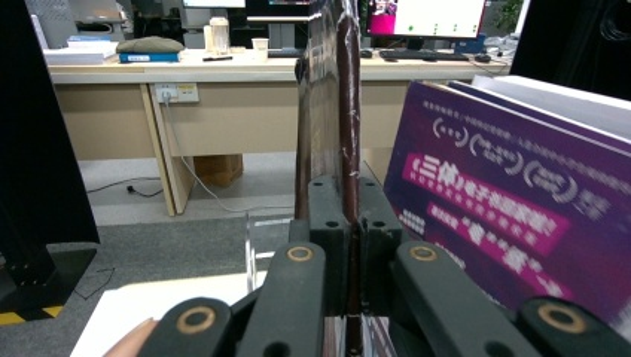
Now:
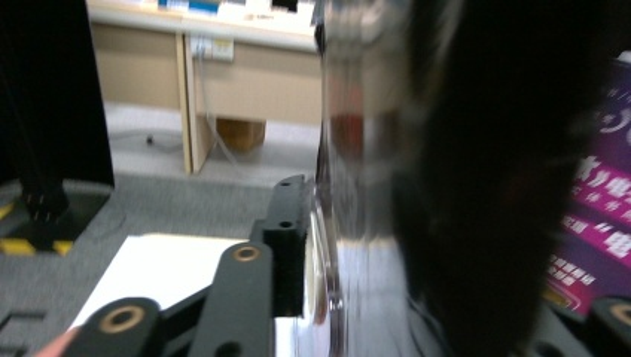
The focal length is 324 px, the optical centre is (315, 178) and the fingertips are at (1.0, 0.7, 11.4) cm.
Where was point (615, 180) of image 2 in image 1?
[468, 183]
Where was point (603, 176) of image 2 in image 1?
[461, 180]
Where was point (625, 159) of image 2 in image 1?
[471, 167]
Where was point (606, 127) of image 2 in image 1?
[457, 141]
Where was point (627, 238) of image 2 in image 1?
[480, 228]
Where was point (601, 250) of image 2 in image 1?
[468, 240]
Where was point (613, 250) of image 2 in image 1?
[474, 239]
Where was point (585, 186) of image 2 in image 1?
[453, 189]
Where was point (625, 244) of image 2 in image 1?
[480, 234]
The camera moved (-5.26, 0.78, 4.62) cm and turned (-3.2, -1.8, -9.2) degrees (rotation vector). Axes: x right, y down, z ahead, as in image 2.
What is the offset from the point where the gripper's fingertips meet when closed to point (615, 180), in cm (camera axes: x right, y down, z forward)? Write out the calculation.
In image 1: (468, 183)
Lens distortion: small
Without the rotation = (468, 183) rotated by (3.2, 1.8, 9.2) degrees = (479, 190)
Disparity in x = 479 - 615 = -136 px
Pixels from centre = 479 - 315 = 164 px
Depth = (focal length * move right - pixels from centre * move ahead) / disparity = (324 * (-5.26) - 164 * 4.62) / (-136) = (-1704.24 - 757.68) / (-136) = -2461.92 / (-136) = 18.1 cm
Right of the camera = (x - centre x) * depth / focal length = (615 - 315) * 18.1 / 324 = 16.8 cm
Down from the camera = (y - centre y) * depth / focal length = (180 - 178) * 18.1 / 324 = 0.1 cm
From the fingertips = (right, down, depth) - fingertips = (16.8, 0.1, 18.1) - (1.0, 0.7, 11.4) = (15.8, -0.6, 6.7) cm
Would closing now pinch that exact spot? no
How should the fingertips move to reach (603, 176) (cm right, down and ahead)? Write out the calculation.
In image 1: (461, 180)
Lens distortion: small
Without the rotation = (461, 180) rotated by (3.2, 1.8, 9.2) degrees = (472, 186)
Disparity in x = 472 - 603 = -131 px
Pixels from centre = 472 - 315 = 157 px
Depth = (focal length * move right - pixels from centre * move ahead) / disparity = (324 * (-5.26) - 157 * 4.62) / (-131) = (-1704.24 - 725.34) / (-131) = -2429.58 / (-131) = 18.5 cm
Right of the camera: about 16.6 cm
Down from the camera: about -0.2 cm
From the fingertips = (right, down, depth) - fingertips = (16.6, -0.2, 18.5) - (1.0, 0.7, 11.4) = (15.6, -0.9, 7.1) cm
Would closing now pinch that exact spot? no
